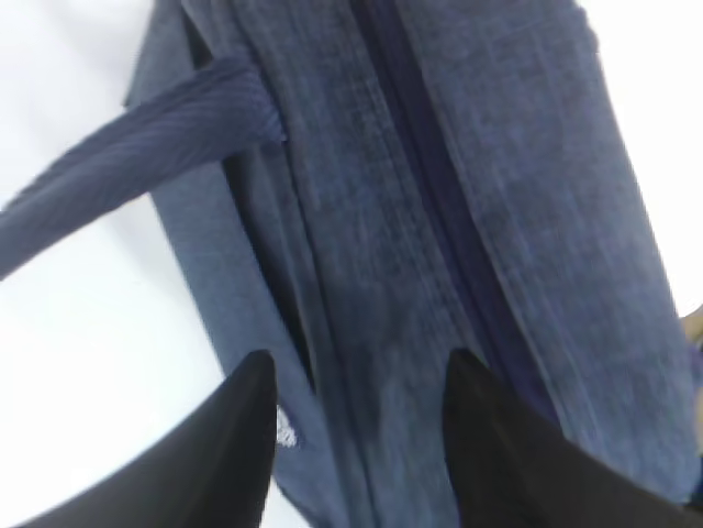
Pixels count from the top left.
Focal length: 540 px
How far away does the point at (x=556, y=443) sit from the point where this was shot?
81 mm.
How far is the point at (x=505, y=391) from where the picture was taken?
98 mm.
Guess how far the point at (x=197, y=499) is from the lens.
68 mm.
How do the point at (x=108, y=396) and the point at (x=472, y=495) compare, which is closer to the camera?
The point at (x=472, y=495).
Checking: how far is the point at (x=81, y=472) from my camera right now?
263 mm.
Report the depth value at the point at (x=179, y=347).
275 mm.
